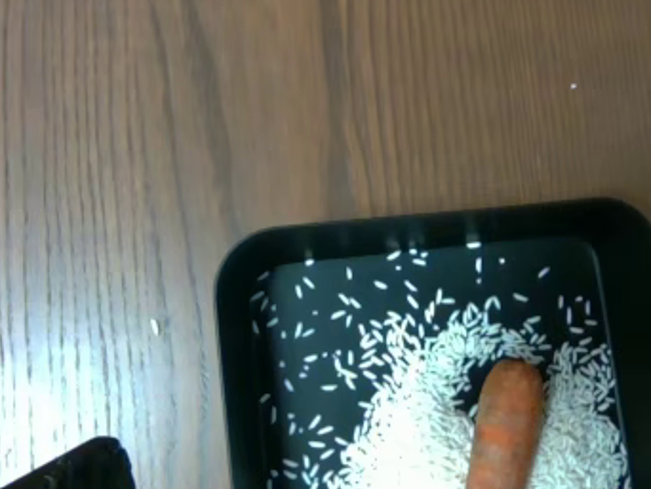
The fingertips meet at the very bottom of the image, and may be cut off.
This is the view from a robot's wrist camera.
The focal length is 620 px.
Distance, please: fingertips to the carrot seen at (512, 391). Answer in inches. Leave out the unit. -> 7.0
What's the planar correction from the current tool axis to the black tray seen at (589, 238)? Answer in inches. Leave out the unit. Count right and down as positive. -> 3.3, 2.2
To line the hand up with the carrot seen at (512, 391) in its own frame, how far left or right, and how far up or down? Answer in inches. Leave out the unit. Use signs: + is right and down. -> 1.7, 3.9
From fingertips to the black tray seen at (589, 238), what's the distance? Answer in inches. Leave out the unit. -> 8.9
